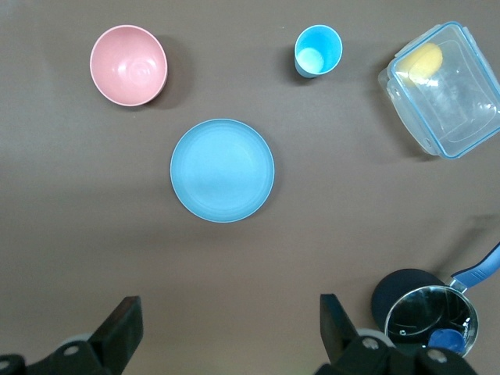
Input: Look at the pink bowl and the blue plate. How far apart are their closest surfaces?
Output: 3 inches
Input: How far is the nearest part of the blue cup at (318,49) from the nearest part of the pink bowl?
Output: 9 inches
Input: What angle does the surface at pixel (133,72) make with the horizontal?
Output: 10°
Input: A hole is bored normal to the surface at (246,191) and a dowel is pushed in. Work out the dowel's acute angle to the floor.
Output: 87°
